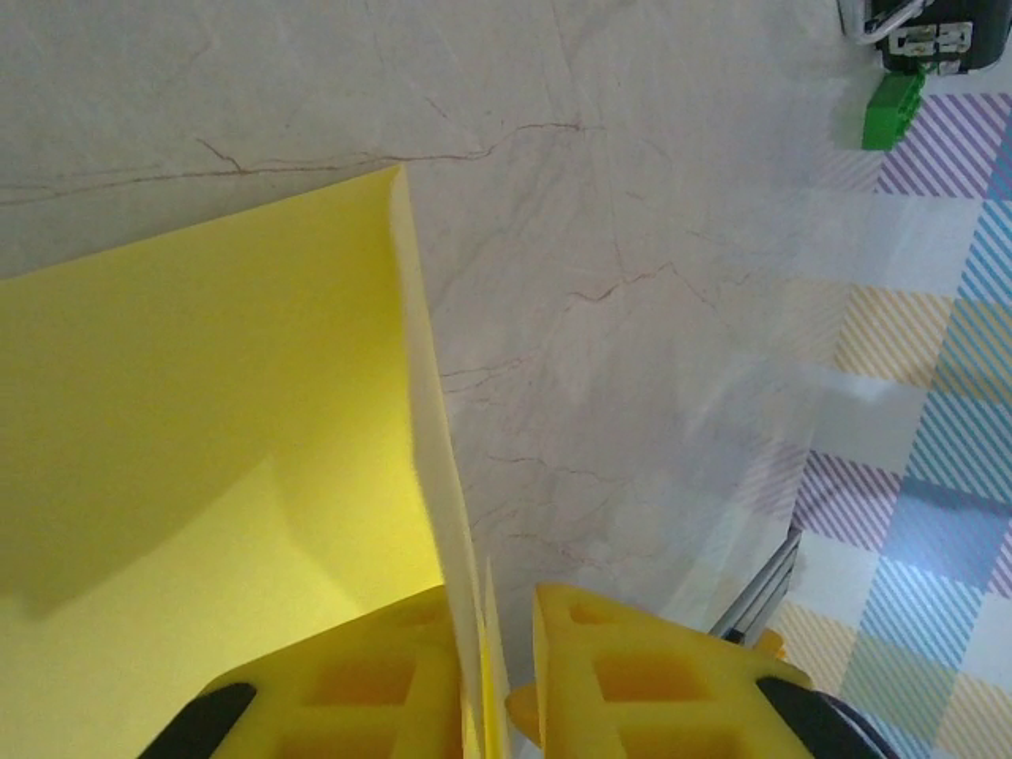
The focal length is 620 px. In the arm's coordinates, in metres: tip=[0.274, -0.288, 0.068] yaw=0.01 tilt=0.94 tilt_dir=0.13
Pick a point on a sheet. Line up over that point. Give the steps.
Sheet: pixel (190, 445)
Where the gripper would land: (300, 514)
Offset right in the image ≈ -0.018 m
Offset up in the image ≈ 0.022 m
Image right, in the arm's axes = (cos(yaw), sin(yaw)) = (cos(0.01), sin(0.01)) = (1.000, 0.010)
Image up, in the arm's axes = (-sin(yaw), cos(yaw)) = (-0.010, 1.000)
Move = offset right × image right + offset up × image up = -0.018 × (1.000, 0.010) + 0.022 × (-0.010, 1.000) = (-0.018, 0.022) m
New position = tip + move = (0.274, -0.288) + (-0.018, 0.022) = (0.256, -0.266) m
Length of the move = √((-0.018)² + 0.022²) = 0.028 m
Lined up before moving (within 0.02 m)? 0.028 ≥ 0.02, so no
